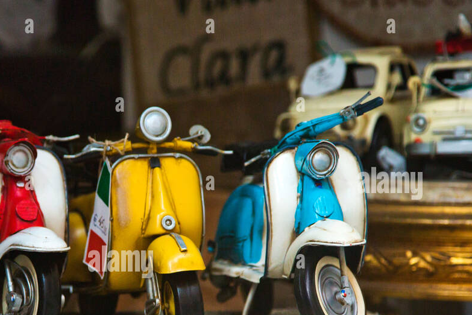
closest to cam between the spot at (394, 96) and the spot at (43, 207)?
Should be the spot at (43, 207).

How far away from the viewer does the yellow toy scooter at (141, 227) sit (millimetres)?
Close to 1070 mm.

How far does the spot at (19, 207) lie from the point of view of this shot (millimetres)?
It's about 1065 mm away.

